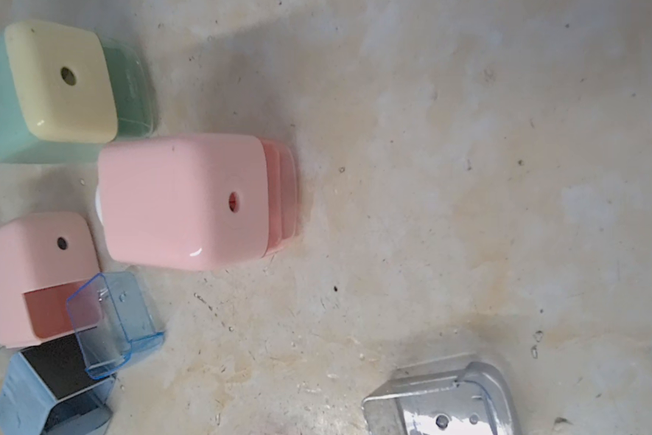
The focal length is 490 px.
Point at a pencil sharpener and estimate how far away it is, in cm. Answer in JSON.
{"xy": [58, 92], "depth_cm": 24.3}
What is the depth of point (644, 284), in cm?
19.0
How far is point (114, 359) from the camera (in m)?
0.331
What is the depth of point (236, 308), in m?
0.298
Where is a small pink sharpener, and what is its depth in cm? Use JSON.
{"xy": [196, 196], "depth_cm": 20.1}
